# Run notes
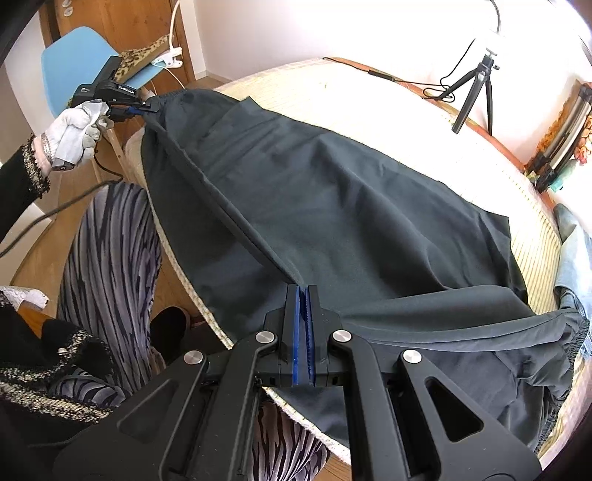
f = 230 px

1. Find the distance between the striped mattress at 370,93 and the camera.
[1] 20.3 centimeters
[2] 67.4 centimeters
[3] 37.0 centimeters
3
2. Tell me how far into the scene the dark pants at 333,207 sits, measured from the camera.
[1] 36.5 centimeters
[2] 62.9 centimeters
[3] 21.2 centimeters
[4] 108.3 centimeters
3
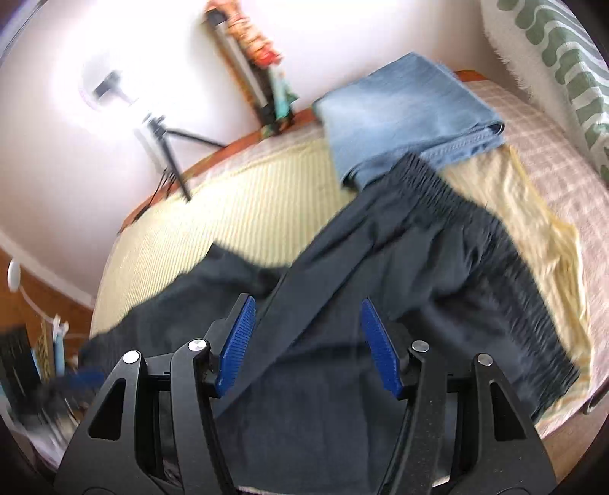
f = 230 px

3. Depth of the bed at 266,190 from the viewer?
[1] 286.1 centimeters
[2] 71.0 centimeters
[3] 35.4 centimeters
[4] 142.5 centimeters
3
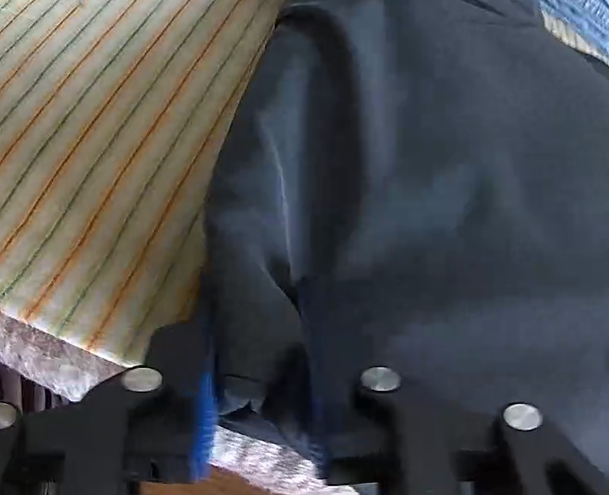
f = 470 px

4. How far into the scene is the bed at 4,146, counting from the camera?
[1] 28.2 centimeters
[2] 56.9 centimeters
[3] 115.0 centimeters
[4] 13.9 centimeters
4
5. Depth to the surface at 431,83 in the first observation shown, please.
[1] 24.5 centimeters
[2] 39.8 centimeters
2
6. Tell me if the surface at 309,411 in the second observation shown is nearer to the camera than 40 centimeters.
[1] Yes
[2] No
1
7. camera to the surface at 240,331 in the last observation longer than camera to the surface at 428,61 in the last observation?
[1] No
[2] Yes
1
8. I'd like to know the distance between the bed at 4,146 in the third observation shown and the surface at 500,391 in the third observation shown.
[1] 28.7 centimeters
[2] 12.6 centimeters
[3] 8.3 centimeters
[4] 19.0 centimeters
4
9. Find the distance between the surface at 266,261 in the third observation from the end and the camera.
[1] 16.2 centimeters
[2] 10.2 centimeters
1
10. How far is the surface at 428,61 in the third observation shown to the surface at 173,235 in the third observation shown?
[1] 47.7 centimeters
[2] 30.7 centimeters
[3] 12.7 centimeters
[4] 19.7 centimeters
3
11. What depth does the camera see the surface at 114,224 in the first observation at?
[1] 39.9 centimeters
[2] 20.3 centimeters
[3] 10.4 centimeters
2
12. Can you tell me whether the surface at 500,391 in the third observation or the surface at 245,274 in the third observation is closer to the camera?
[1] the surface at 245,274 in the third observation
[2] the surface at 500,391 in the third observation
1
